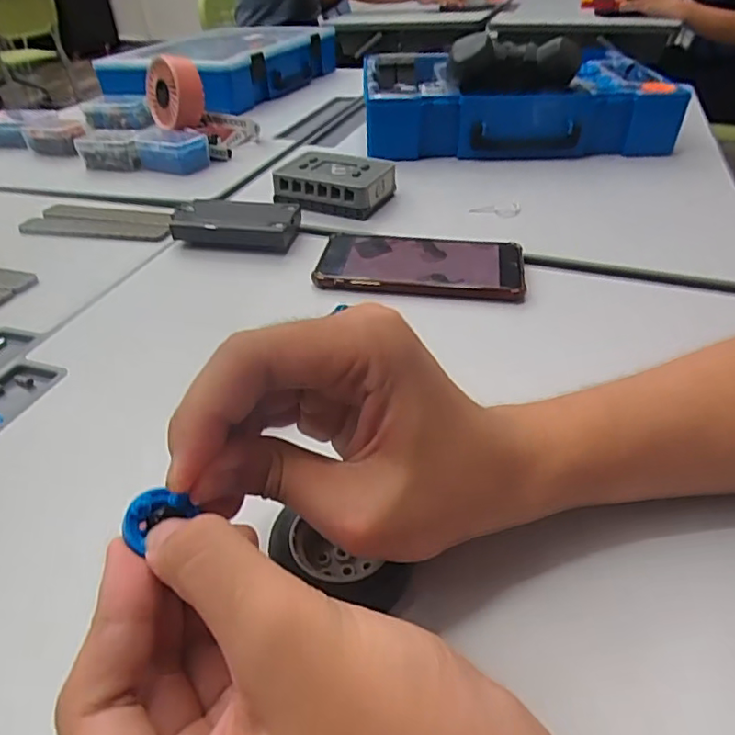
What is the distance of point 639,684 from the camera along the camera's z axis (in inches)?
8.58

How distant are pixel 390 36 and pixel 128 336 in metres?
1.544

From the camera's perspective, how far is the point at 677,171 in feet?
2.120

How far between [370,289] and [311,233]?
11.5 centimetres

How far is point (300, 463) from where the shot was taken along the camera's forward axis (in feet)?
0.655

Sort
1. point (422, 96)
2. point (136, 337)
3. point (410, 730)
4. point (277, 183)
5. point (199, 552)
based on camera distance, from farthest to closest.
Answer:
1. point (422, 96)
2. point (277, 183)
3. point (136, 337)
4. point (199, 552)
5. point (410, 730)

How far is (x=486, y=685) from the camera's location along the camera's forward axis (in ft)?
0.478

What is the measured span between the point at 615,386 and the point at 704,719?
133 millimetres

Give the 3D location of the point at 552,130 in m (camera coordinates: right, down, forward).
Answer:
(0.206, -0.263, 0.633)

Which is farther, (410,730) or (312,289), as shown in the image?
(312,289)

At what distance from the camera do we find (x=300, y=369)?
0.182 metres

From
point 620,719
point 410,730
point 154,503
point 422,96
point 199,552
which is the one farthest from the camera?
point 422,96

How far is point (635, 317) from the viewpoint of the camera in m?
0.446

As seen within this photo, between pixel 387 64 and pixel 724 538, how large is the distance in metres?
0.713

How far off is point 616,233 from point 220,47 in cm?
77.5

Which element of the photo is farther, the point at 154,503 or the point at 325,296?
the point at 325,296

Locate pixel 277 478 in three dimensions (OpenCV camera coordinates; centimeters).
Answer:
(-3.1, 3.8, 19.6)

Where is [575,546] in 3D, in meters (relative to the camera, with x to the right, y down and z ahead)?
(0.093, 0.080, 0.254)

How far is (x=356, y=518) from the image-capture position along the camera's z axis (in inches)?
7.38

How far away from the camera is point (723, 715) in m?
0.209

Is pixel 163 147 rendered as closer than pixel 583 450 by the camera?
No

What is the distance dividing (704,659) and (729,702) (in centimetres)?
1.6

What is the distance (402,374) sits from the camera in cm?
19.2
